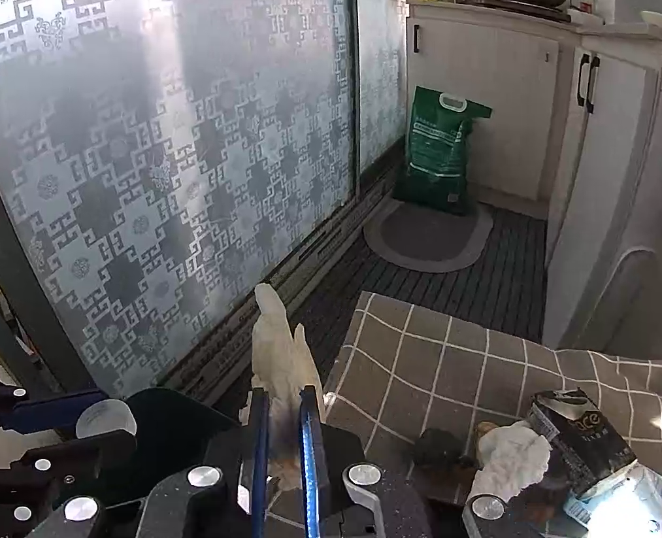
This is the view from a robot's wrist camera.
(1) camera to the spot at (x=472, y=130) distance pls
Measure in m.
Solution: 1.317m, roughly.
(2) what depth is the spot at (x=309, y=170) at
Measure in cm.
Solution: 91.3cm, roughly.
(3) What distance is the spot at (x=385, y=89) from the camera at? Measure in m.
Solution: It's about 1.331m away.
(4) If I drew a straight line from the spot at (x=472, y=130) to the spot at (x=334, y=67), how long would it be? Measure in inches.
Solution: About 25.9in, straight-line.
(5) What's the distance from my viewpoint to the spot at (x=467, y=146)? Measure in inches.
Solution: Approximately 53.3in.
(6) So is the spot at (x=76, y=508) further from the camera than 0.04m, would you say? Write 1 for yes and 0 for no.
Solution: 1
